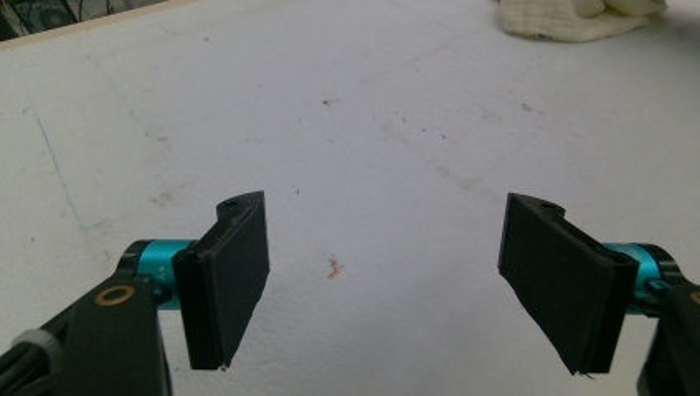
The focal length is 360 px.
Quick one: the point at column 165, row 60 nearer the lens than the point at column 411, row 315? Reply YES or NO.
NO

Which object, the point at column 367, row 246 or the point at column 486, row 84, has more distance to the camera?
the point at column 486, row 84

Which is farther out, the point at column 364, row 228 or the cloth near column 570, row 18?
the cloth near column 570, row 18

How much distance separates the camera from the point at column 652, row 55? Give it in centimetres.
31.8 cm

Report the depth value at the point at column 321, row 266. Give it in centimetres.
17.2 cm

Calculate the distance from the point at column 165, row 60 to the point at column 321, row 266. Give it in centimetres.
25.4 cm

